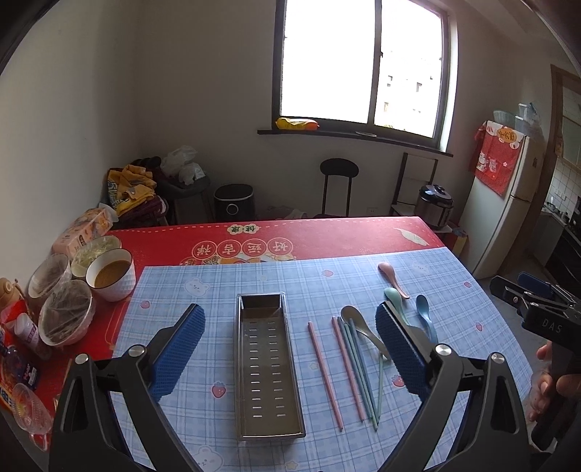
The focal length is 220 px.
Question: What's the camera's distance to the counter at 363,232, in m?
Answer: 0.706 m

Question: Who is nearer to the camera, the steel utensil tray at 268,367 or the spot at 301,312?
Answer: the steel utensil tray at 268,367

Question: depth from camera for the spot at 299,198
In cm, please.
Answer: 146.0 cm

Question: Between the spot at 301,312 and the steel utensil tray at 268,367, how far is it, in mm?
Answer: 140 mm

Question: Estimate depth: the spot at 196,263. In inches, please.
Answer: 21.9 in

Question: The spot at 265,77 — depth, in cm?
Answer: 101.8 cm

